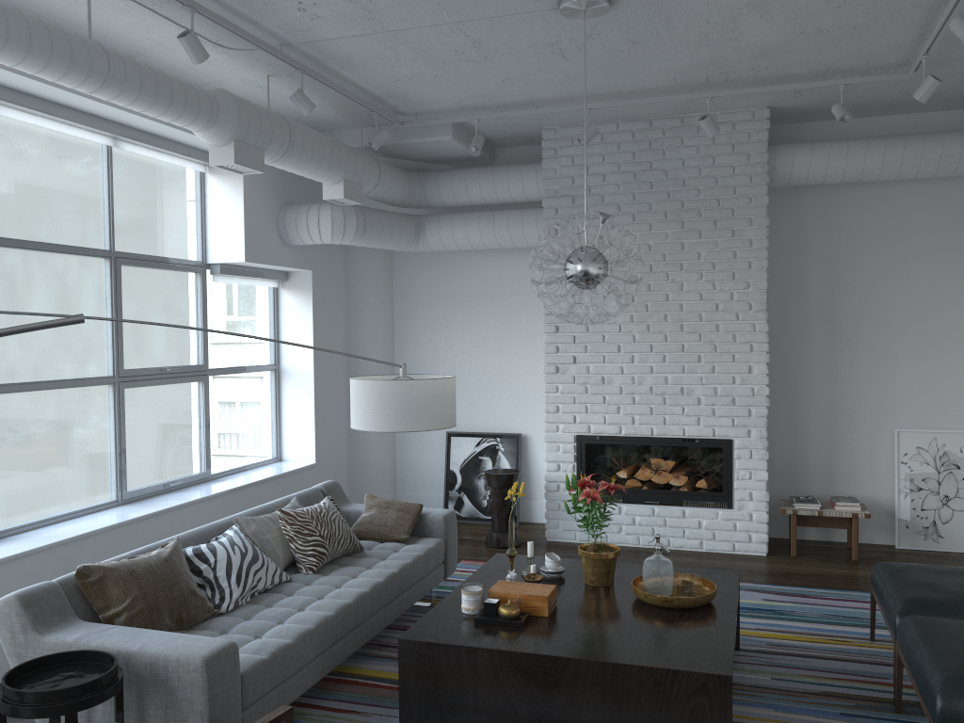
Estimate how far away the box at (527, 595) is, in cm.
374.2
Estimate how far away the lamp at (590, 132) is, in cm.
564.5
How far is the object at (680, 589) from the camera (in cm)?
385.1
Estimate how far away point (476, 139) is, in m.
5.84
